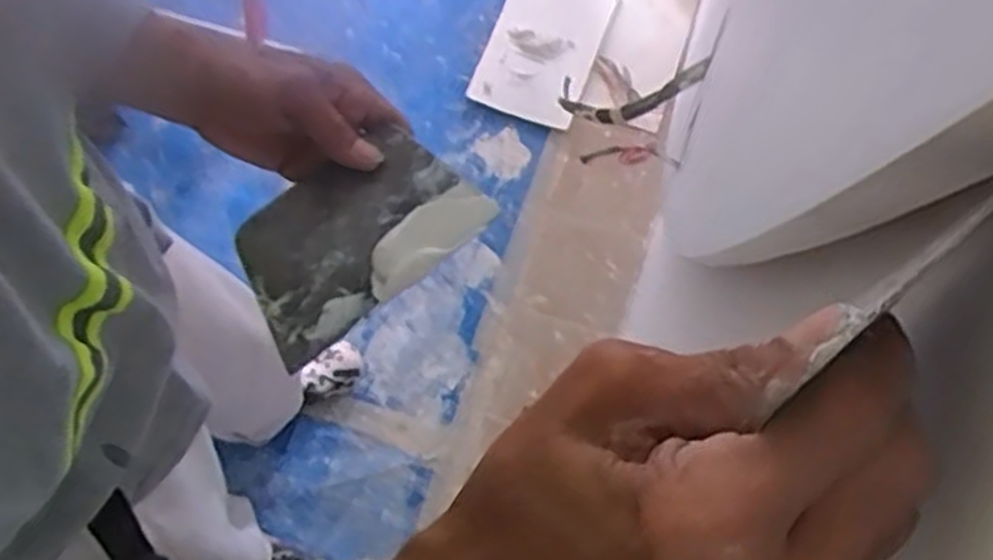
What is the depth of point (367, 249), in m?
0.50
